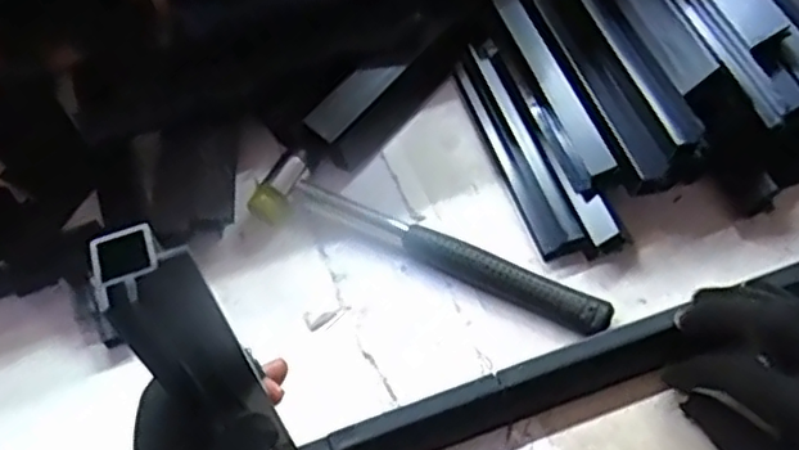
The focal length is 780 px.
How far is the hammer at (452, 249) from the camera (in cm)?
49.4
